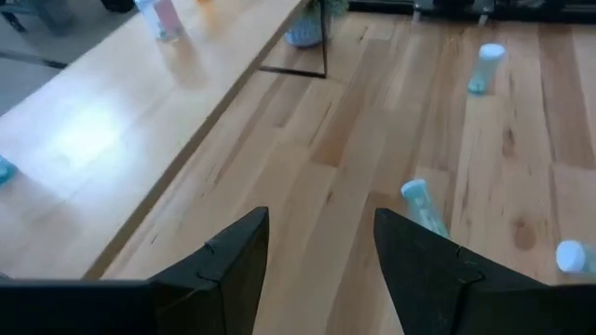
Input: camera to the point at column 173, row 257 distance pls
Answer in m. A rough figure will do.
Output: about 0.32 m
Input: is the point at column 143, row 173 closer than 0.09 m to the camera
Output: nope
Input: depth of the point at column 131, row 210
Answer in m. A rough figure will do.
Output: about 0.19 m
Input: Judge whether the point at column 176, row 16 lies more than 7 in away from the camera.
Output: yep
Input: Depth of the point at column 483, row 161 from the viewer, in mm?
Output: about 344 mm
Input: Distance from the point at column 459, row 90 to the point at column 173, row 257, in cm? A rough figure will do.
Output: about 42 cm
